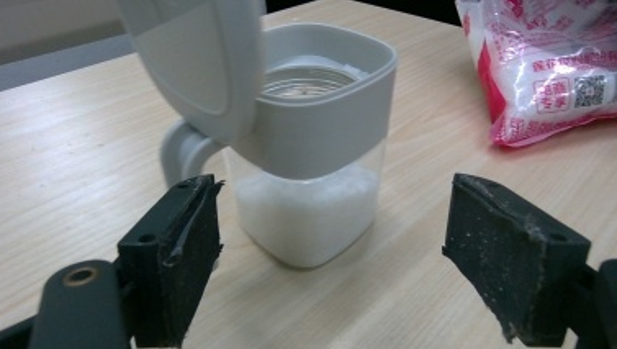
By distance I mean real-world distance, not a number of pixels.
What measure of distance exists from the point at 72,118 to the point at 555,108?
1.326 feet

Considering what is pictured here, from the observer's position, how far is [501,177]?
248mm

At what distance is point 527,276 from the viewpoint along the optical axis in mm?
71

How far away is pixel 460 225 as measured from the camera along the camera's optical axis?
0.10 meters

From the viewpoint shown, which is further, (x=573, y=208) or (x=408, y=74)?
(x=408, y=74)

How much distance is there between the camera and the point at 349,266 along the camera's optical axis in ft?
0.64

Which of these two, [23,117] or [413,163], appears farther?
[23,117]

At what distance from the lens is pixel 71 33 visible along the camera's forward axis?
137.7cm

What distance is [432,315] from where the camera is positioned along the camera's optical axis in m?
0.17

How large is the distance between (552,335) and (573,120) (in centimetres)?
26.7

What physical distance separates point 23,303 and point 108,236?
51 mm

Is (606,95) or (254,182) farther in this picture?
(606,95)

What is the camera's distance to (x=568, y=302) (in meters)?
0.07

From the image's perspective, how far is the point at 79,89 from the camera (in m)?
0.36

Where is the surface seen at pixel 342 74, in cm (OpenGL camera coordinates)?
(1.8, 5.1, -18.1)

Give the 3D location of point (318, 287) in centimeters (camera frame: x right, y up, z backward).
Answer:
(0.5, -5.9, -18.6)

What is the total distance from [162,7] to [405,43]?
396mm
